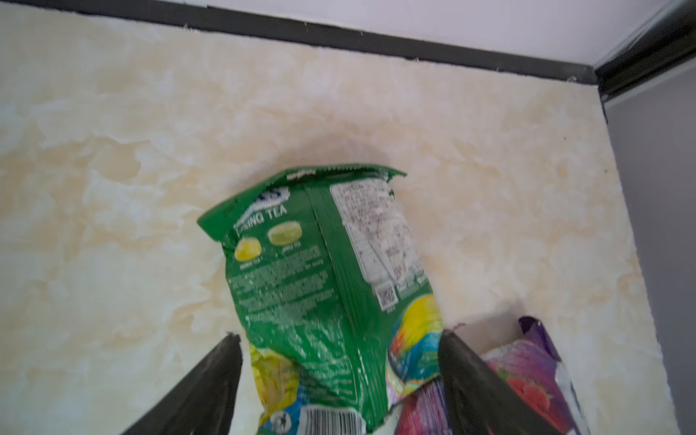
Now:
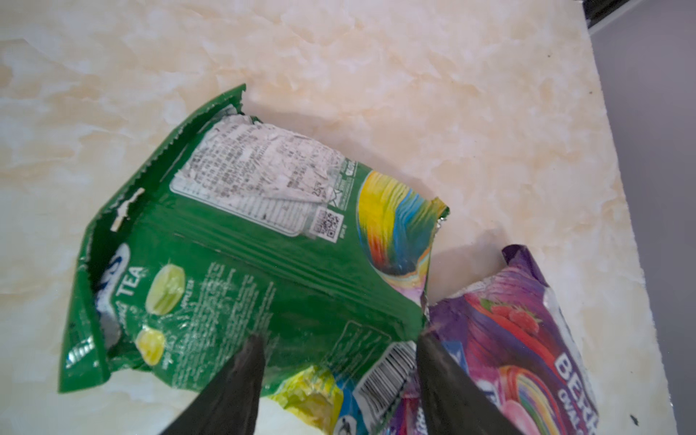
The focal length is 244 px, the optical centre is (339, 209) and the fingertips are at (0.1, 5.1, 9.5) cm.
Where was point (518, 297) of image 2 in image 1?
[531, 370]
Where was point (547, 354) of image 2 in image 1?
[556, 429]
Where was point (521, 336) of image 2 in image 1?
[533, 410]
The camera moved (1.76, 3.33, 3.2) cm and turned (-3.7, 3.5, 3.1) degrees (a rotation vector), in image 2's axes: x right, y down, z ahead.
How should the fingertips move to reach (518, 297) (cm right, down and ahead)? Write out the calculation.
Match in image 1: (531, 370)
Lens distortion: small, but non-square pixels can throw off triangulation
Depth ≈ 13.4 cm
Right of the camera ≈ 9.9 cm
Down from the camera ≈ 4.5 cm
Offset = (right, down, depth) - fingertips = (9.9, 4.5, 13.4) - (0.1, 5.1, 9.5) = (9.8, -0.6, 3.9) cm
Between the fingers? no
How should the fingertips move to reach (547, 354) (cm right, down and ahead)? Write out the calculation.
Match in image 1: (556, 429)
Lens distortion: small, but non-square pixels can throw off triangulation
Depth ≈ 11.7 cm
Right of the camera ≈ 10.0 cm
Down from the camera ≈ 6.5 cm
Offset = (right, down, depth) - fingertips = (10.0, 6.5, 11.7) - (0.1, 5.1, 9.5) = (9.9, 1.4, 2.2) cm
Between the fingers? no
